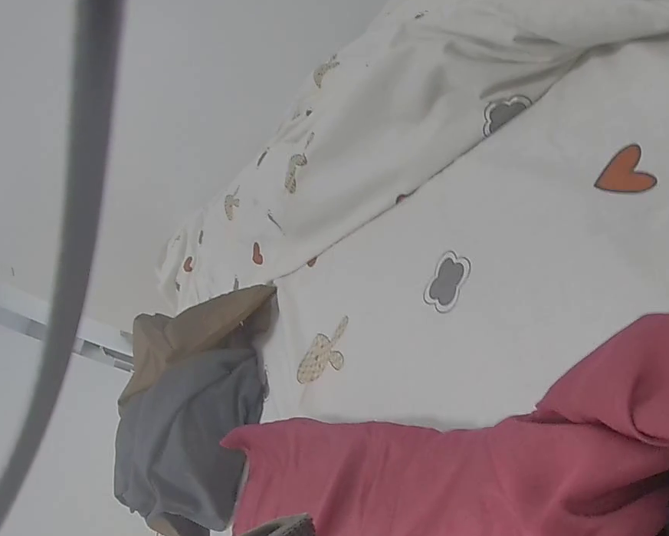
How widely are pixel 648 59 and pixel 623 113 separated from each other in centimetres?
5.1

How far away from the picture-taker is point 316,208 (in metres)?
0.526

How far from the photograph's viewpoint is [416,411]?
0.250m

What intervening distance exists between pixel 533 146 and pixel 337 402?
10.42 inches

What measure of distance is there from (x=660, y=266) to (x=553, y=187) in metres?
0.099

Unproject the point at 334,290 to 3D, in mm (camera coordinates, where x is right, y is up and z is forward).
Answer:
(0, -24, 455)

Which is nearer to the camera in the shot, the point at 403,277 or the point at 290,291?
the point at 403,277

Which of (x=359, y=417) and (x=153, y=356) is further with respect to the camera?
(x=153, y=356)

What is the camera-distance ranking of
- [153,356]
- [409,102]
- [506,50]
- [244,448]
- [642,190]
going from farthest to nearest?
1. [153,356]
2. [244,448]
3. [409,102]
4. [506,50]
5. [642,190]

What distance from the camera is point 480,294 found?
0.793 feet

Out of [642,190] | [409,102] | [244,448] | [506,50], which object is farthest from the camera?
[244,448]

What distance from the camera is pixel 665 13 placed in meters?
0.172

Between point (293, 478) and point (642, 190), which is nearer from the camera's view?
point (642, 190)

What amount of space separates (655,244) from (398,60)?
0.924 feet

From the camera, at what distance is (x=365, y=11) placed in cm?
74.7

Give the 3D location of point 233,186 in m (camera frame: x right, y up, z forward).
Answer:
(-0.238, 0.186, 0.968)

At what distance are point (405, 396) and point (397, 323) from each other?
6.4 centimetres

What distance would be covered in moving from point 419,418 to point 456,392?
3.5 centimetres

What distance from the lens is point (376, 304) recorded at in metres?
0.356

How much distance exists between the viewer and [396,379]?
0.284 meters

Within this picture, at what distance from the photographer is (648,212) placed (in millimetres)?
156

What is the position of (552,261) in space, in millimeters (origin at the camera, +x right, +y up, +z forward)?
(120, 6, 200)

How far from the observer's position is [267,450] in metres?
0.381
